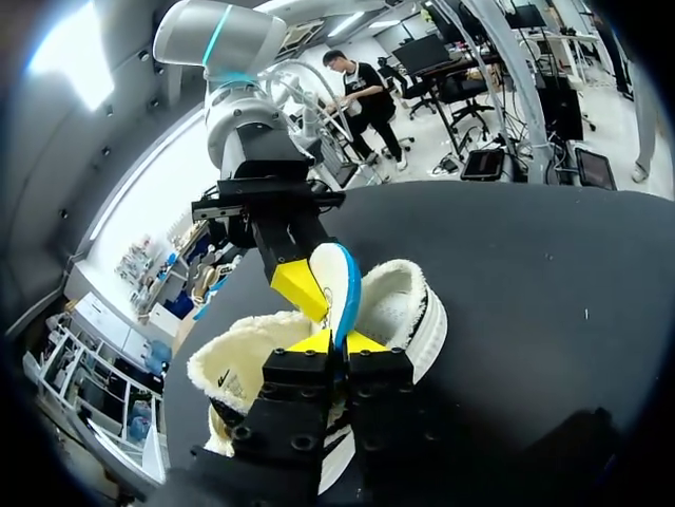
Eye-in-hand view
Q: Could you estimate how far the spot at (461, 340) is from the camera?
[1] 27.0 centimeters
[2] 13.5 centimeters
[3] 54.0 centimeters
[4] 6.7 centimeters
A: [2]
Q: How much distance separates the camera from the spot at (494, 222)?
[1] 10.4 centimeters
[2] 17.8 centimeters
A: [2]
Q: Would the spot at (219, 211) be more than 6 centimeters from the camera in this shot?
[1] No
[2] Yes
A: [2]
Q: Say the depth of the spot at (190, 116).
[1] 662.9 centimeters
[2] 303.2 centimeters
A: [2]
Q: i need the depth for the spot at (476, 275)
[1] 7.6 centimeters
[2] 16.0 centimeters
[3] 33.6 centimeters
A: [2]
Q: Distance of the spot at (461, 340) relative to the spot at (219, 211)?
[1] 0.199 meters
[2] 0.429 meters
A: [1]
